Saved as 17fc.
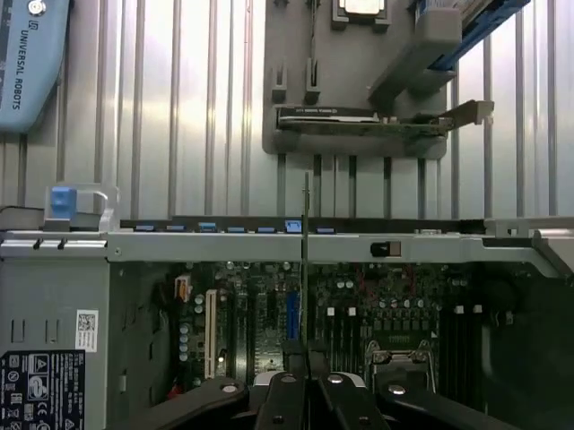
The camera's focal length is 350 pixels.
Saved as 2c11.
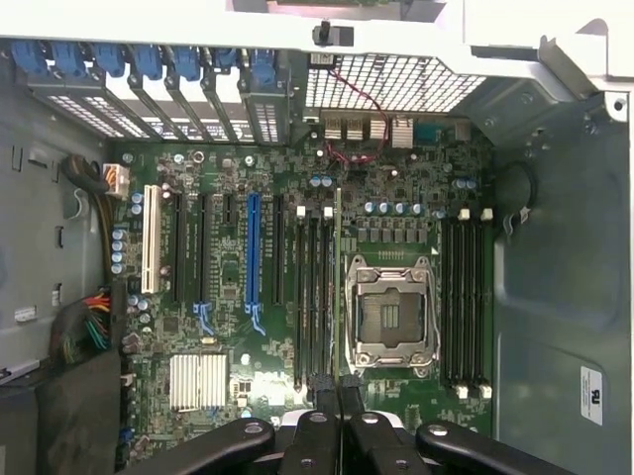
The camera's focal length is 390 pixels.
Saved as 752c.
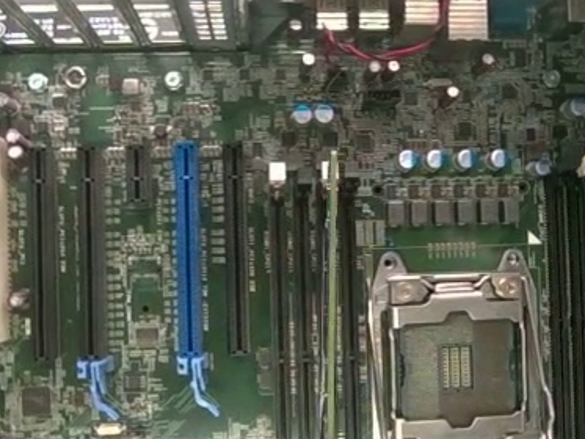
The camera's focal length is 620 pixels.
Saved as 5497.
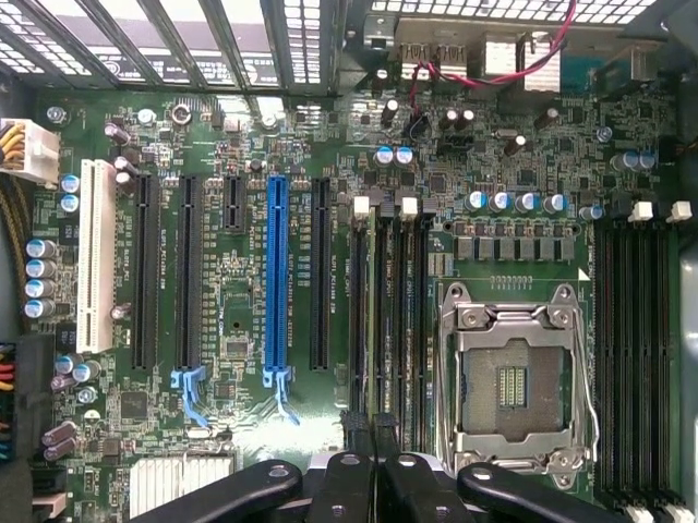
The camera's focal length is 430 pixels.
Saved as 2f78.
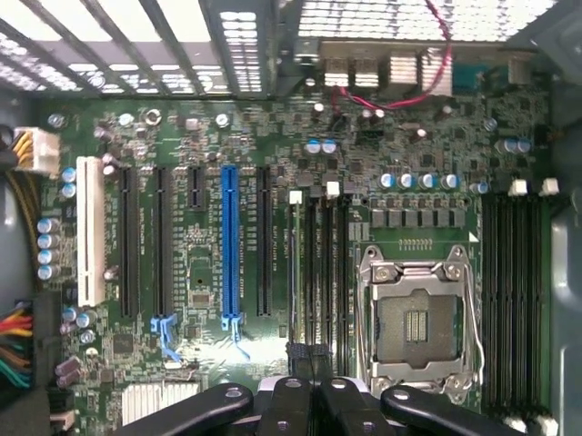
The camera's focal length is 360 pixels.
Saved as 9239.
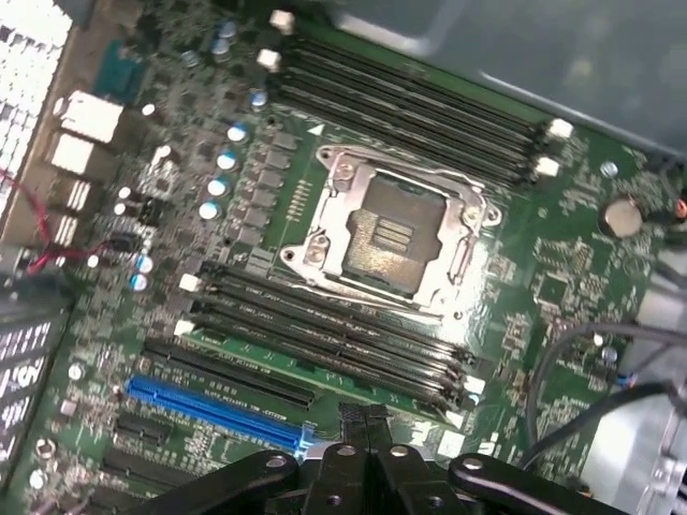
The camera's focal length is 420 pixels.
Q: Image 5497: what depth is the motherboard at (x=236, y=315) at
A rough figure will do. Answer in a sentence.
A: The motherboard at (x=236, y=315) sits about 21 centimeters away.
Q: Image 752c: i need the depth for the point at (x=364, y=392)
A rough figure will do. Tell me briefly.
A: 27 centimeters.
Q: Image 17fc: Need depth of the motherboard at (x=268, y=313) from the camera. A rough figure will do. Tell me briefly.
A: Approximately 36 centimeters.
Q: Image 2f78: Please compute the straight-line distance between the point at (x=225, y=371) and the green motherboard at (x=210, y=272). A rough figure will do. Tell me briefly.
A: About 6 centimeters apart.
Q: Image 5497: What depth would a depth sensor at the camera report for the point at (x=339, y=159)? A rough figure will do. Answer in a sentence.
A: The camera is 21 centimeters from the point at (x=339, y=159).
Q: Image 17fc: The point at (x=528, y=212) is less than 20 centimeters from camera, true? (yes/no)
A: No
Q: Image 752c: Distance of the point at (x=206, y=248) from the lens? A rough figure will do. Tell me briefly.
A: 27 centimeters, roughly.
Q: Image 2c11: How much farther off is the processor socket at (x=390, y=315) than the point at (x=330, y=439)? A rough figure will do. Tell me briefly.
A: Looks like 24 centimeters.
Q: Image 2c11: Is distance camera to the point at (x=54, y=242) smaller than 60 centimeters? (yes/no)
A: Yes
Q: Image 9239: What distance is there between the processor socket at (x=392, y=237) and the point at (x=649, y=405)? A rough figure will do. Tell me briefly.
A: Roughly 19 centimeters.
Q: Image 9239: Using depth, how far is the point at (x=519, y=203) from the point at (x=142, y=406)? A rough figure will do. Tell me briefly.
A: Roughly 23 centimeters in a straight line.
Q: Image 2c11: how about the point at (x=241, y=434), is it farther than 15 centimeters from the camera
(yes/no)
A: No
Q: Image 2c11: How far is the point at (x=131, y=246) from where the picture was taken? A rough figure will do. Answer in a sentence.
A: Its depth is about 32 centimeters.
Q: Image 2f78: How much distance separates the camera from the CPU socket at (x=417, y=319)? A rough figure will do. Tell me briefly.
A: Depth: 23 centimeters.
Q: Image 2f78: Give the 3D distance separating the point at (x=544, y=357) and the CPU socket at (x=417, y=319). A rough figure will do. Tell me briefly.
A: Just about 9 centimeters.
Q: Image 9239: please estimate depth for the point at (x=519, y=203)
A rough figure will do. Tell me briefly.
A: Approximately 23 centimeters.
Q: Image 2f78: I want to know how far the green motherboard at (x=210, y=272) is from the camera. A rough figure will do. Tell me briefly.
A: Around 22 centimeters.
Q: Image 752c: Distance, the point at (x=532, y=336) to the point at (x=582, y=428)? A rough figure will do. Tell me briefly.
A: 5 centimeters or so.
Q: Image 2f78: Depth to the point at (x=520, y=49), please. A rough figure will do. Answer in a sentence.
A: The point at (x=520, y=49) sits about 20 centimeters away.
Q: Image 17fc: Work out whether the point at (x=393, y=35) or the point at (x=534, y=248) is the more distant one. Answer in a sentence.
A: That's the point at (x=393, y=35).
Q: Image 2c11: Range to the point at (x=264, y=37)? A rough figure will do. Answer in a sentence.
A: The depth is 18 centimeters.
